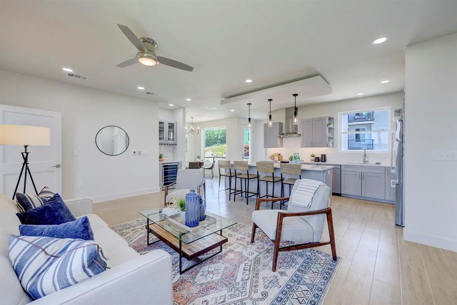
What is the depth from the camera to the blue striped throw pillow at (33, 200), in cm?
159.8
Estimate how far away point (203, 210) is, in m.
2.26
